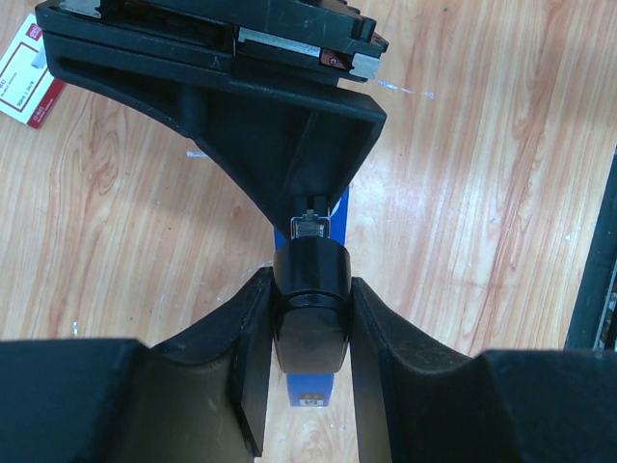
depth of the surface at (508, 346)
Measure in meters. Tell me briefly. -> About 0.279 meters.
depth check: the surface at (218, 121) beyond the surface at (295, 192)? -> No
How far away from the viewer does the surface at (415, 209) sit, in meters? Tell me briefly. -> Its depth is about 0.277 meters.
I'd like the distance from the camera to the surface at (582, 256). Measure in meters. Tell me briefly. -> Approximately 0.280 meters.
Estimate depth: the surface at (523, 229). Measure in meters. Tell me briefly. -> Close to 0.279 meters.
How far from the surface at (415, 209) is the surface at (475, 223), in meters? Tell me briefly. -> The distance is about 0.047 meters.
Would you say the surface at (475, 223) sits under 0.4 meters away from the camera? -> Yes
